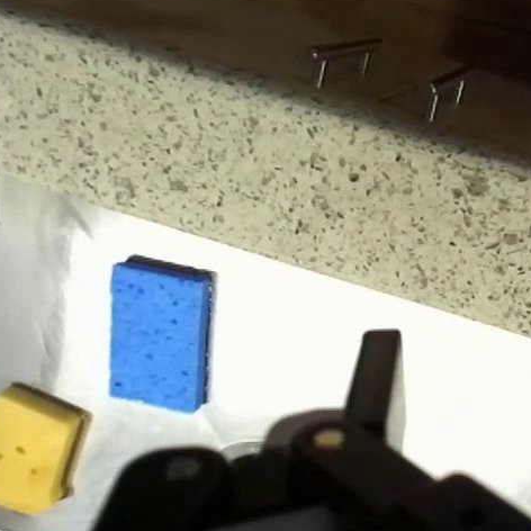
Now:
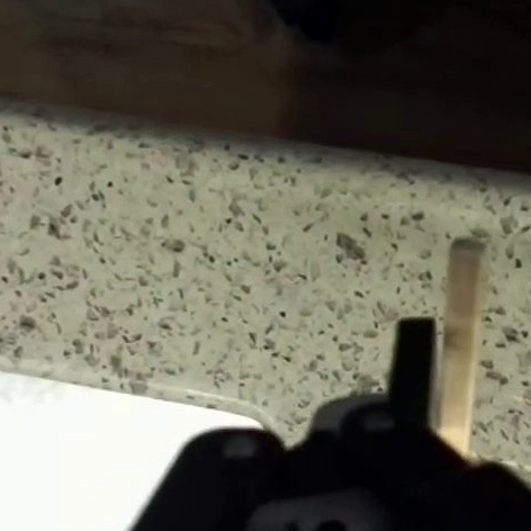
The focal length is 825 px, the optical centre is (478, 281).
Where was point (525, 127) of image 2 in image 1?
out of view
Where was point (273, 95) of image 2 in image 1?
out of view
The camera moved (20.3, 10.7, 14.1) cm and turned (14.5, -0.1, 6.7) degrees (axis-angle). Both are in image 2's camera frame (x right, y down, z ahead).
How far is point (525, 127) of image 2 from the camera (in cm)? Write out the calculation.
In image 1: out of view, so can't triangulate
Depth by eye ≈ 107.5 cm
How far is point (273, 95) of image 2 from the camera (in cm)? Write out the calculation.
In image 1: out of view, so can't triangulate
Depth by eye ≈ 111.4 cm
